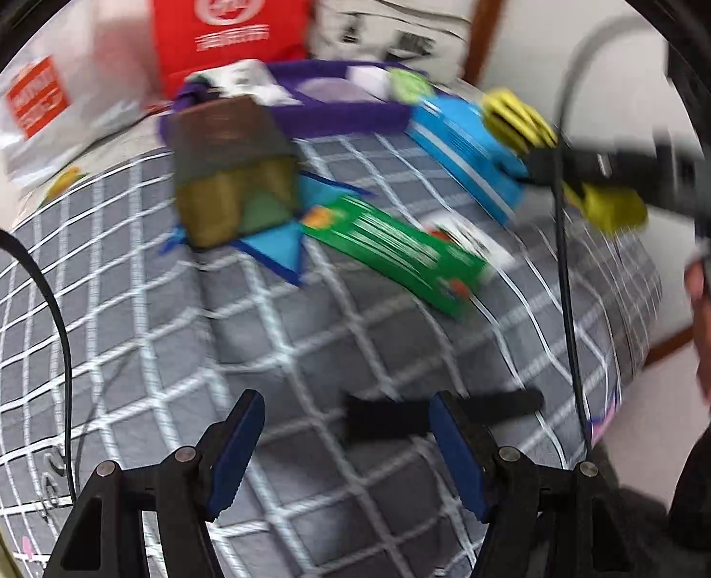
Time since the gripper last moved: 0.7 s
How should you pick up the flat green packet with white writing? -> Grip it gently by an edge so you don't crush or tear it.
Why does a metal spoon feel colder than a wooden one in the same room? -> Metal conducts heat away from the skin faster than wood does.
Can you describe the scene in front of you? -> You are looking down at a surface covered with a dark grey cloth that has a pale grid pattern. Several items lie on it, including a green packet, a brownish container and a flat black object, with a purple container and bags at the back. Two dark gripper fingers are at the bottom of the view.
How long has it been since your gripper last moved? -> 0.7 seconds
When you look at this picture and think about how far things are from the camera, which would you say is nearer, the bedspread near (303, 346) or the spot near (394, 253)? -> the bedspread
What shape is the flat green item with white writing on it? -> A long rectangle
